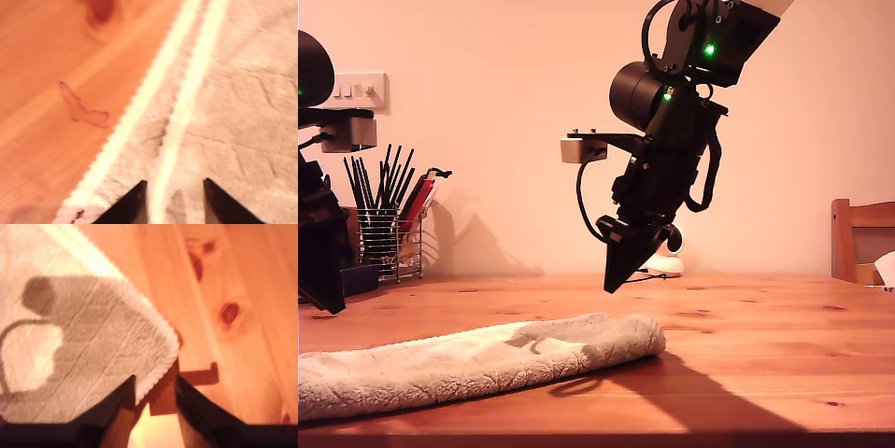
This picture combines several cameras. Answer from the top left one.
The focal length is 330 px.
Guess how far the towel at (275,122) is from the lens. The range from the camera to the towel at (275,122) is 184 mm.
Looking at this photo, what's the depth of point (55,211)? Along the camera's viewing axis, point (55,211) is 191 mm out.
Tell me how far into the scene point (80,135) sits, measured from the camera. Along the camera's viewing axis, point (80,135) is 194 mm out.
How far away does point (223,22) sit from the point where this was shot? Looking through the camera, point (223,22) is about 193 mm away.
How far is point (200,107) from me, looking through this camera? The distance from the camera to point (200,107) is 189 mm.
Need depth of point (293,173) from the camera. Measured from the camera, point (293,173) is 180 mm away.
